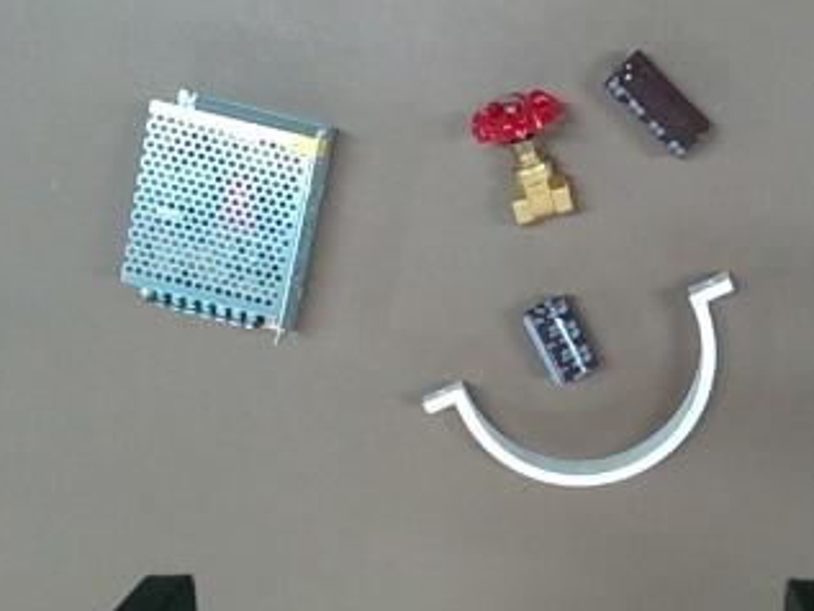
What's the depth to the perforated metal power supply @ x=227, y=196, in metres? ~0.575 m
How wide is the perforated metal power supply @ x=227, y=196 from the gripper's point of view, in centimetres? ~10.6 cm
